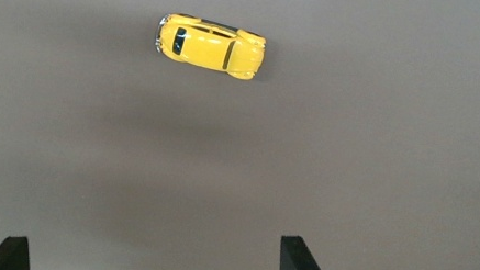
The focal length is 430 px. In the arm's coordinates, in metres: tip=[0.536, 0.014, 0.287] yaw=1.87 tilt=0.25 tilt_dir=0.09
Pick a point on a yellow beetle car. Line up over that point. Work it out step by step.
Yellow beetle car: at (191, 40)
Where the gripper would land: (186, 58)
Error right in the picture ≈ 0.006 m
Error up in the picture ≈ 0.018 m
Picture right, in the arm's axes = (cos(yaw), sin(yaw)) = (cos(1.87), sin(1.87)) = (-0.295, 0.956)
Picture up, in the arm's axes = (-sin(yaw), cos(yaw)) = (-0.956, -0.295)
Move = error right × picture right + error up × picture up = 0.006 × (-0.295, 0.956) + 0.018 × (-0.956, -0.295) = (-0.019, 0.000) m
New position = tip + move = (0.536, 0.014) + (-0.019, 0.000) = (0.517, 0.014) m
Length of the move = √((-0.019)² + 0.000²) = 0.019 m
Lined up to begin with (within 0.02 m)? 0.019 < 0.02, so yes
